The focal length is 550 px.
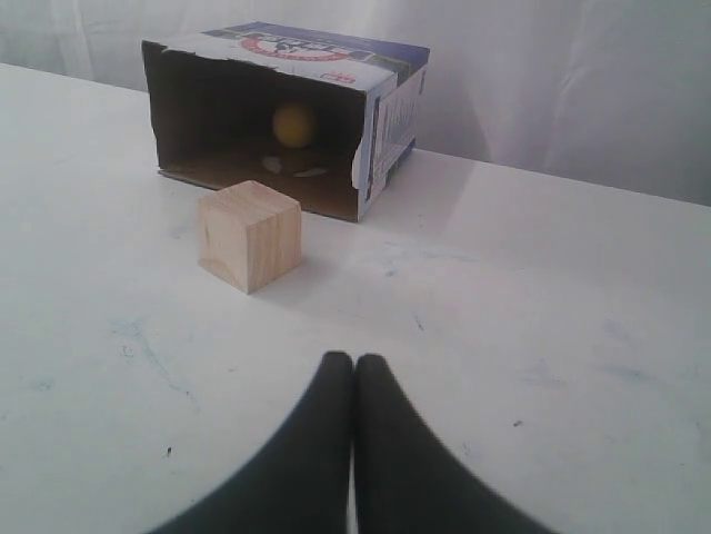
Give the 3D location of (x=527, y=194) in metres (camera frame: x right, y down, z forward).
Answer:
(0.202, -0.058, 0.640)

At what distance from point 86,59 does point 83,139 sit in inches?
13.34

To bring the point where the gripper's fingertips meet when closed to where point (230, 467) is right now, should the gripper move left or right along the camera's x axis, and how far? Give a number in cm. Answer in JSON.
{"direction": "left", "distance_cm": 6.5}

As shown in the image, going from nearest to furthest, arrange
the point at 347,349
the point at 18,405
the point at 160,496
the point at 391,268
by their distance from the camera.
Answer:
the point at 160,496 < the point at 18,405 < the point at 347,349 < the point at 391,268

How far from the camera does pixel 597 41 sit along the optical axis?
674mm

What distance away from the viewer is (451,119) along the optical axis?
77.6 centimetres

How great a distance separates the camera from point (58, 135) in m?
0.685

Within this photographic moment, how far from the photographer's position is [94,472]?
11.19 inches

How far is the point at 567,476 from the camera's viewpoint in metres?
0.305

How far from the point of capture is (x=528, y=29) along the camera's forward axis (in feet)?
2.269

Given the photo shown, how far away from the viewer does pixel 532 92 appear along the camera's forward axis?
2.378 ft

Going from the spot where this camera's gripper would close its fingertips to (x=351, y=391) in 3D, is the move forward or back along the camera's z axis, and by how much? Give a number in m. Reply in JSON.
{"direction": "back", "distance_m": 0.025}

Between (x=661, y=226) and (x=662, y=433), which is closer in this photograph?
(x=662, y=433)

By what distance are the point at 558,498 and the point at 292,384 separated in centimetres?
16.3

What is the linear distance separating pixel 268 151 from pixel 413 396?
41.4 centimetres

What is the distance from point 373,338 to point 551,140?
1.579ft

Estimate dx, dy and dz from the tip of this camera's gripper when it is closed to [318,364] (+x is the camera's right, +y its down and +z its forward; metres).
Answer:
(-0.023, 0.048, 0.245)

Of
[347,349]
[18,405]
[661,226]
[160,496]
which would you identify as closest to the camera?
[160,496]

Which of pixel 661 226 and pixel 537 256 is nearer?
pixel 537 256

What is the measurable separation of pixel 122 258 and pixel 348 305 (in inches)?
7.62

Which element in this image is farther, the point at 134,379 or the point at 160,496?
the point at 134,379

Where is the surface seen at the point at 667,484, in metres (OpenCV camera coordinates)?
(0.173, 0.133, 0.306)

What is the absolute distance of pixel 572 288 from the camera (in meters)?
0.471

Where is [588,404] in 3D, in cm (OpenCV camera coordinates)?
(15.0, 10.3, 35.4)

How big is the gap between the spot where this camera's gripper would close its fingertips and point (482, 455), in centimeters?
22.4

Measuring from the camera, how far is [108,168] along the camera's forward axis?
611 millimetres

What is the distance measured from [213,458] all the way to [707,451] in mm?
287
